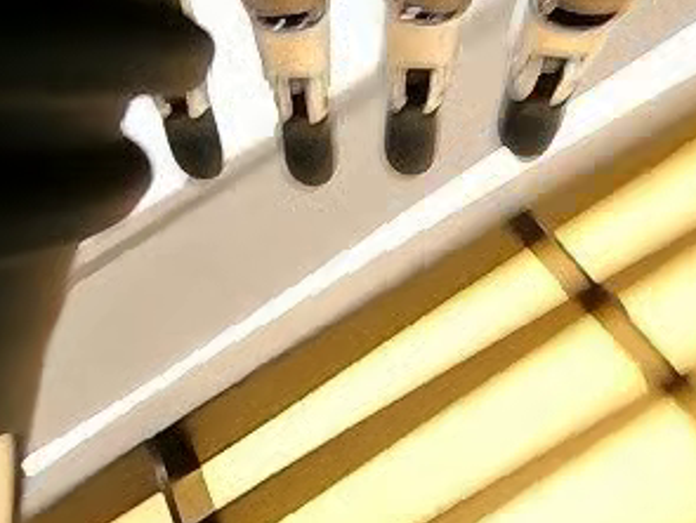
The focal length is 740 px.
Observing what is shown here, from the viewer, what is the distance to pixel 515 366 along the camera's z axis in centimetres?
102.9

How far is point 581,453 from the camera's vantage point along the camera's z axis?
0.94 metres

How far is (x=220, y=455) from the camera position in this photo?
1101mm

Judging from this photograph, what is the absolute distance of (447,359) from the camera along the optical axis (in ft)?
3.50

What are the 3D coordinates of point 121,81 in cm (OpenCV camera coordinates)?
(-1.7, -1.3, 5.6)

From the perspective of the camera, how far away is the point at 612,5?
0.12 metres

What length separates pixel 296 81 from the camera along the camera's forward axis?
0.560 feet

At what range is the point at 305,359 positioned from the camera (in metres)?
1.14

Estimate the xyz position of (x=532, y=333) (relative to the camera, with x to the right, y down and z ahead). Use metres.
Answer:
(0.254, 0.101, 1.047)

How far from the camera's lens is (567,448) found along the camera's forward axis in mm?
949

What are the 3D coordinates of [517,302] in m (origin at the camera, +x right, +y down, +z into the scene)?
(0.241, 0.060, 1.079)

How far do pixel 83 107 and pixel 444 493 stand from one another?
3.213 feet

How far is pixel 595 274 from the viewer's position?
1.06 meters
